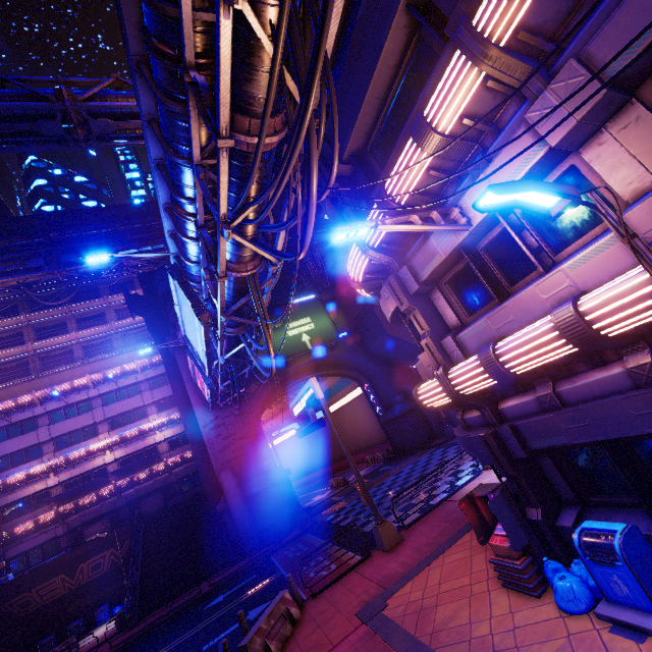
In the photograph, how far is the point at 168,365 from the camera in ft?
102

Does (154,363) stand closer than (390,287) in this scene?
No

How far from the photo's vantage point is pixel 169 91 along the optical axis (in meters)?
8.12

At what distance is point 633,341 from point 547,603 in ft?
17.3

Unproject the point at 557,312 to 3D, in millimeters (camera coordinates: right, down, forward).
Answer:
(3891, -231, 5473)

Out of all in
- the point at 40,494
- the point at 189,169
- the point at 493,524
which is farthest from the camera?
the point at 40,494

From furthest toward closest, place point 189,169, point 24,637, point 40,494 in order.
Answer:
point 40,494 → point 24,637 → point 189,169

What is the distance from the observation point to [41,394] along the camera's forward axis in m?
35.4

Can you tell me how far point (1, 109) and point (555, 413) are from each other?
968 inches

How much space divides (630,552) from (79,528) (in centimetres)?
4279

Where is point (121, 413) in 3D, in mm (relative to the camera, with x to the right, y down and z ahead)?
(-23398, 9978, 37344)

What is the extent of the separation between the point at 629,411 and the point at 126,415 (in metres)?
43.9

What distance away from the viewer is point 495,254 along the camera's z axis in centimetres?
748

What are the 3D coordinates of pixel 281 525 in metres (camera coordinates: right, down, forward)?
(-3.42, 15.37, 25.16)

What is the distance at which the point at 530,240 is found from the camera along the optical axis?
6.50 metres

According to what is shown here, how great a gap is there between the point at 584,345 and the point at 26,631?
40.9m

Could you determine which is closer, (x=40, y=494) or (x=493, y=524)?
(x=493, y=524)

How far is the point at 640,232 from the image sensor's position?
15.1 feet

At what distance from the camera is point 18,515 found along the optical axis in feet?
102

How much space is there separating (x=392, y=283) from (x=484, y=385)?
11.6ft

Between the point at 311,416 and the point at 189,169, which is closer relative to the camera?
the point at 189,169

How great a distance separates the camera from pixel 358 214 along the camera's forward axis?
9930 millimetres

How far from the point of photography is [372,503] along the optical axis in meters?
13.1
